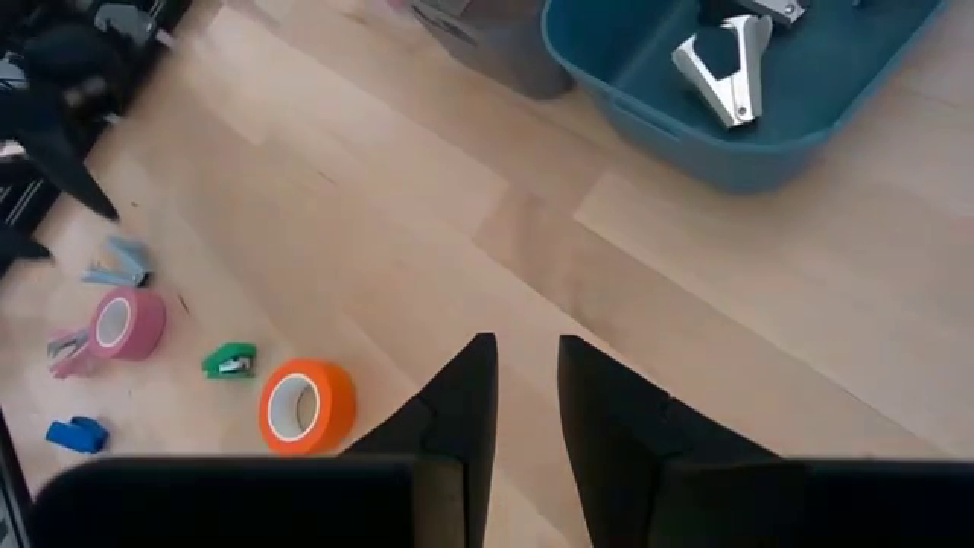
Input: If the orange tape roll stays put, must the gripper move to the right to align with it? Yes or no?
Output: No
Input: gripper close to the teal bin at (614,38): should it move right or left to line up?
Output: Right
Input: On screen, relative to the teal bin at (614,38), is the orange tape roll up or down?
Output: Down
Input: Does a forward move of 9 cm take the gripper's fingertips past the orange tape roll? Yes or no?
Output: No
